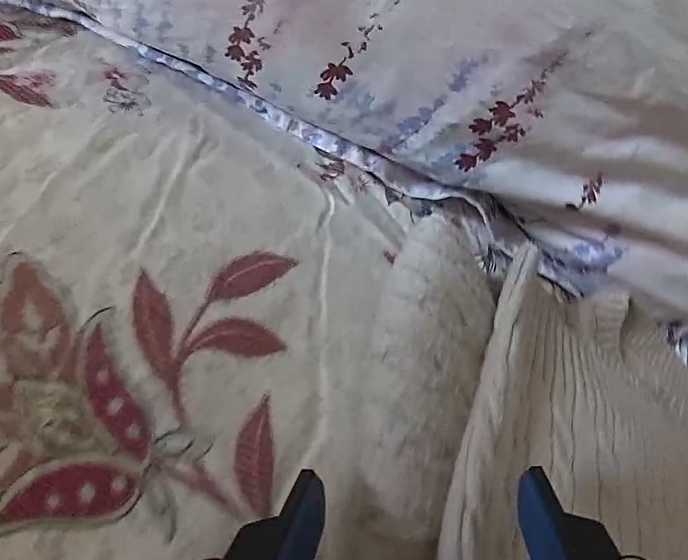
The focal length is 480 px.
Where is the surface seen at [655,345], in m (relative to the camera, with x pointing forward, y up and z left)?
(0.254, -0.036, -0.198)

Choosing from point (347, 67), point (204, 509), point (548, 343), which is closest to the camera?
point (204, 509)

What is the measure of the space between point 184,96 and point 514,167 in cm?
14.4

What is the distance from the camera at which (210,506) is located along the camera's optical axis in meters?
0.11

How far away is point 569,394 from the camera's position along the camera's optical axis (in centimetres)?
19.2

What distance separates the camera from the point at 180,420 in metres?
0.12

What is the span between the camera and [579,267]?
22.8cm

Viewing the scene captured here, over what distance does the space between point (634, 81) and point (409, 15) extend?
88 millimetres

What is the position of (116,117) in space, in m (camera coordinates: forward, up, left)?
(0.165, 0.066, 0.090)

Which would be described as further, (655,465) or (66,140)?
(655,465)

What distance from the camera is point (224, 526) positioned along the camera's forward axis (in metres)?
0.11

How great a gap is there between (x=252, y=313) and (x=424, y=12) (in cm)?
11.6

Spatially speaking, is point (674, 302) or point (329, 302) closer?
point (329, 302)

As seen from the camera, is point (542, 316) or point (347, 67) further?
point (542, 316)

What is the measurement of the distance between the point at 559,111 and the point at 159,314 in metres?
0.16

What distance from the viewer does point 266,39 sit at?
0.16m

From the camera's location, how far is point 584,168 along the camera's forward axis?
183 millimetres

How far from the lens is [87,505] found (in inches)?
3.73

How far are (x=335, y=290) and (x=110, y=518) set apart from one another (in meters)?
0.11

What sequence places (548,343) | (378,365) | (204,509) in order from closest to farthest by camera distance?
(204,509) < (378,365) < (548,343)

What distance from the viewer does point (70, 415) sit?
0.10 metres

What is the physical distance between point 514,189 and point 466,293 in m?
0.06

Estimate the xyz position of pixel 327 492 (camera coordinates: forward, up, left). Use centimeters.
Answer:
(12.8, -6.1, 0.6)
